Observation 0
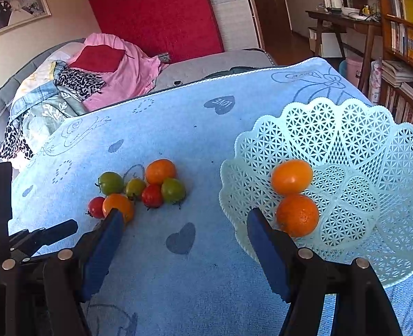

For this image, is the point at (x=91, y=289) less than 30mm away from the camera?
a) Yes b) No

b

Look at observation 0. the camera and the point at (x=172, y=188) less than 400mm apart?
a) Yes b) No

a

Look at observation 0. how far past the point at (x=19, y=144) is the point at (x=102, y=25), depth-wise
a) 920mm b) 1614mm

b

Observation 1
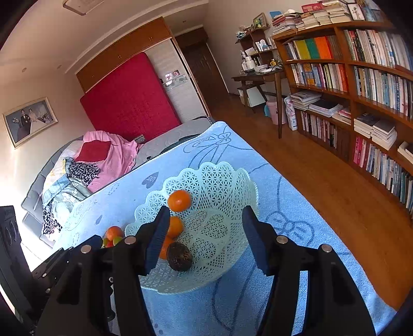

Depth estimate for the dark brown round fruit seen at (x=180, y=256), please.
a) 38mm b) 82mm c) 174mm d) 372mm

c

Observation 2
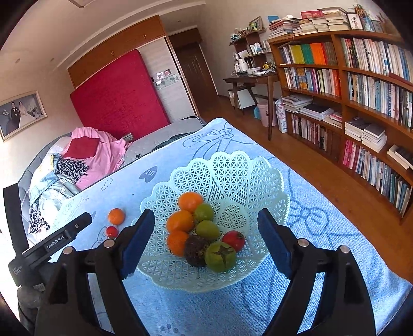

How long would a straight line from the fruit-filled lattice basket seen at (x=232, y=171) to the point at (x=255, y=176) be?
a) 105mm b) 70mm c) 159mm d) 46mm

d

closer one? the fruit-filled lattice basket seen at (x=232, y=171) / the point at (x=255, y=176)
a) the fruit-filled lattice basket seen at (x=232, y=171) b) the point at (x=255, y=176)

b

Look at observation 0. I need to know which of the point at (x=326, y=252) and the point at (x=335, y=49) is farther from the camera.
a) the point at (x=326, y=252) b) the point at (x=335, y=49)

b

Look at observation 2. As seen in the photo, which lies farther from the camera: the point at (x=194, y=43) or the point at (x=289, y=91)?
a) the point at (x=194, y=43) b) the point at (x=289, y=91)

a

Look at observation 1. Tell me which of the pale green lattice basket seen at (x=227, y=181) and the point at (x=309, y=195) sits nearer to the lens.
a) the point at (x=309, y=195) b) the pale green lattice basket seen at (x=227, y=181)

b

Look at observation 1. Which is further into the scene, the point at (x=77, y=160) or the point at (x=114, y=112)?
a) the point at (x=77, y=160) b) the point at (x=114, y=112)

b

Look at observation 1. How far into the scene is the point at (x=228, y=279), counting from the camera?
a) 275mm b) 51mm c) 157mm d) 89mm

c

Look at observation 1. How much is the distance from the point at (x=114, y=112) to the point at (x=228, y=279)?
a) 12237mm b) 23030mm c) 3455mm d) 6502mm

c

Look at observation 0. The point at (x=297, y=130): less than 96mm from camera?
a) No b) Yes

a

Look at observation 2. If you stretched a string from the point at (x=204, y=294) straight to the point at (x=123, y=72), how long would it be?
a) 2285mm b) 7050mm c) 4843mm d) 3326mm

d

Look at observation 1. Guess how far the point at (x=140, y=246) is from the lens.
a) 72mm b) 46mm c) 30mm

a

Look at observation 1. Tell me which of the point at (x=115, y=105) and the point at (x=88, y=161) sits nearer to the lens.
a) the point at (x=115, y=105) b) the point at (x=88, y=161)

b

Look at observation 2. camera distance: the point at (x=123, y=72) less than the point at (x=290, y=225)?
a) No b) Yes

a

